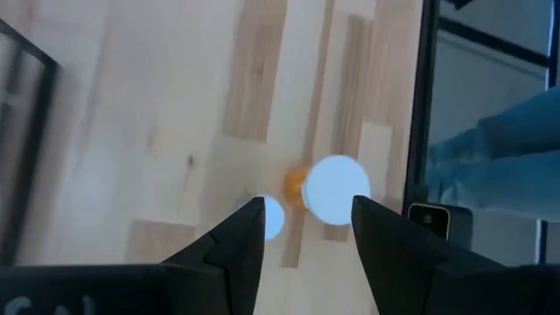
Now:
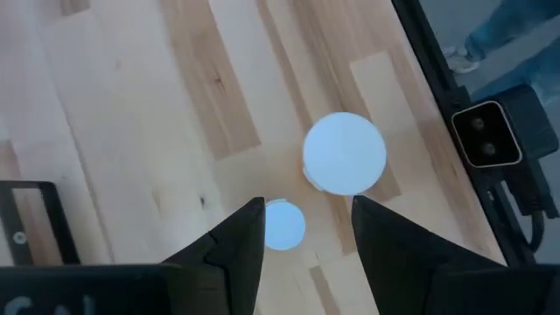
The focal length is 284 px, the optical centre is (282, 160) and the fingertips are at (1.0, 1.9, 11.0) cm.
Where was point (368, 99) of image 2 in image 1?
[361, 157]
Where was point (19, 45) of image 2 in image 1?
out of view
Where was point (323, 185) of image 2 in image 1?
[312, 206]
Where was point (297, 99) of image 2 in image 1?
[312, 123]
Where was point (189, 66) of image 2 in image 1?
[243, 45]
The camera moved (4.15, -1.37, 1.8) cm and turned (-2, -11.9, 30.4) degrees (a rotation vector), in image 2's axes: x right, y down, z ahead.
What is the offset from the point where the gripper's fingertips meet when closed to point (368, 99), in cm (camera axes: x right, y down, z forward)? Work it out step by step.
In image 1: (361, 157)
Lens distortion: small
Without the rotation = (361, 157) rotated by (2, 11.9, -30.4) degrees = (410, 88)
Parallax in x = 410 - 368 = 42 px
Pixels from centre = 410 - 282 = 128 px
Depth = (focal length * move right - pixels from centre * move ahead) / parallax = (284 * 4.15 - 128 * 1.8) / 42 = (1178.6 - 230.4) / 42 = 948.2 / 42 = 22.6 cm
Right of the camera = (x - centre x) * depth / focal length = (368 - 282) * 22.6 / 284 = 6.8 cm
Down from the camera = (y - centre y) * depth / focal length = (99 - 160) * 22.6 / 284 = -4.9 cm
Offset = (right, down, depth) - fingertips = (6.8, -4.9, 22.6) - (1.0, 1.9, 11.0) = (5.8, -6.8, 11.6) cm
Between the fingers? no
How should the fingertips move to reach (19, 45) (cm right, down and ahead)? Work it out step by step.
In image 1: out of view, so can't triangulate
Depth ≈ 22.2 cm
Right of the camera ≈ -20.8 cm
Down from the camera ≈ -9.0 cm
Offset = (right, down, depth) - fingertips = (-20.8, -9.0, 22.2) - (1.0, 1.9, 11.0) = (-21.8, -10.9, 11.2) cm
Between the fingers? no
